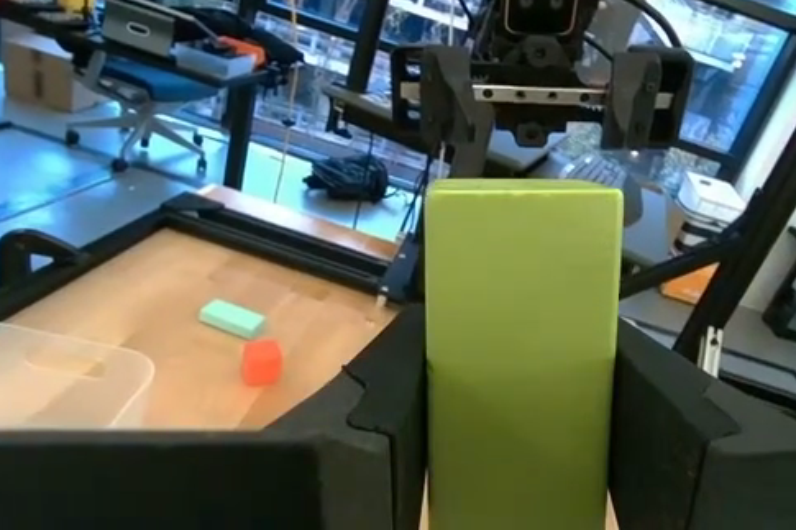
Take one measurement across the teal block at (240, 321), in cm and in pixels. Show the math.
Real size: about 6.9 cm
Edge pixels: (203, 308), (260, 329)
Apparent size = sqrt((260 - 203)^2 + (329 - 308)^2) = 61 px
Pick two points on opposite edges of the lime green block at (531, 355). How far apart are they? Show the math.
Real size: about 3.0 cm
Edge pixels: (427, 355), (614, 355)
Apparent size = 614 - 427 = 187 px
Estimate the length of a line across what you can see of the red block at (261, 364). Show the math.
Real size: about 4.3 cm
Edge pixels: (261, 340), (261, 384)
Apparent size = 384 - 340 = 44 px
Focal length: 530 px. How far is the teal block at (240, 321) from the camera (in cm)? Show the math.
Depth = focal length * real size / apparent size = 530 * 6.9 / 61 = 60.0 cm
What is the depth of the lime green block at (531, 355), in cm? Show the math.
Depth = focal length * real size / apparent size = 530 * 3.0 / 187 = 8.5 cm
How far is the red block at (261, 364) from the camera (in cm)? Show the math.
Depth = focal length * real size / apparent size = 530 * 4.3 / 44 = 51.8 cm
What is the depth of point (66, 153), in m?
2.701
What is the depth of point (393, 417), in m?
0.064
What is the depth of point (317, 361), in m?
0.574
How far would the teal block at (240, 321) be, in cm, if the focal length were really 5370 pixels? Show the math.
Depth = focal length * real size / apparent size = 5370 * 6.9 / 61 = 607.4 cm
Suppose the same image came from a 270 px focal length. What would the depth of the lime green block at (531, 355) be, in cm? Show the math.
Depth = focal length * real size / apparent size = 270 * 3.0 / 187 = 4.3 cm
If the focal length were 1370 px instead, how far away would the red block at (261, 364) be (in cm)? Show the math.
Depth = focal length * real size / apparent size = 1370 * 4.3 / 44 = 133.9 cm
